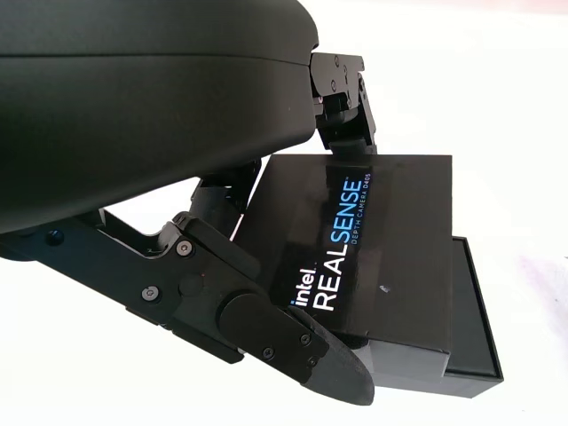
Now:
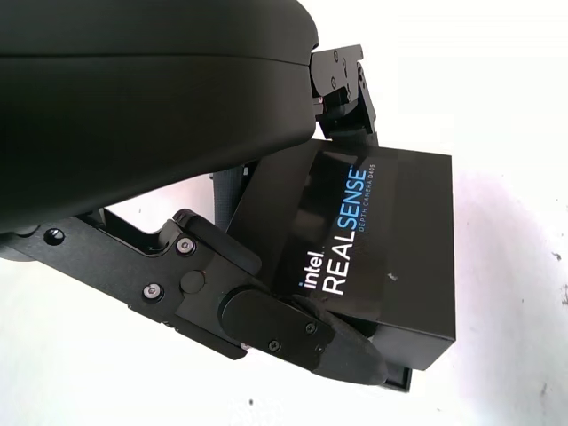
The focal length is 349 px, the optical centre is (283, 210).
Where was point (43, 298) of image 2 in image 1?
[141, 371]
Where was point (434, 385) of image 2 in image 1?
[521, 388]
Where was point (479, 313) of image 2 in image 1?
[534, 317]
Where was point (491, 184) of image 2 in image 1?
[502, 208]
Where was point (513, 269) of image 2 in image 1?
[547, 275]
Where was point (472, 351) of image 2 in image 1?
[541, 352]
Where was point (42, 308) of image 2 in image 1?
[142, 381]
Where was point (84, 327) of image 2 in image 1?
[188, 391]
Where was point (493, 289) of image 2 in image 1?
[538, 295]
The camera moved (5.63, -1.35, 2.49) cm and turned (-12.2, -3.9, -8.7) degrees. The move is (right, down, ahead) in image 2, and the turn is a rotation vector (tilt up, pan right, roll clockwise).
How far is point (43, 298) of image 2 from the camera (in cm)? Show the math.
Match in image 1: (141, 371)
Lens distortion: small
Without the rotation = (141, 371) rotated by (12.2, 3.9, 8.7) degrees = (161, 266)
Shift in x = 161 − 43 = 118 px
Pixels from centre = 161 − 283 = -122 px
Depth = (focal length × move right − pixels from centre × move ahead) / shift = (349 × 5.63 − (-122) × 2.49) / 118 = (1964.87 − (-303.78)) / 118 = 2268.65 / 118 = 19.2 cm
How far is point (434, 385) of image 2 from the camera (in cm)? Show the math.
Match in image 1: (521, 388)
Lens distortion: small
Without the rotation = (521, 388) rotated by (12.2, 3.9, 8.7) degrees = (510, 341)
Shift in x = 510 − 434 = 76 px
Pixels from centre = 510 − 283 = 227 px
Depth = (focal length × move right − pixels from centre × move ahead) / shift = (349 × 5.63 − 227 × 2.49) / 76 = (1964.87 − 565.23) / 76 = 1399.64 / 76 = 18.4 cm
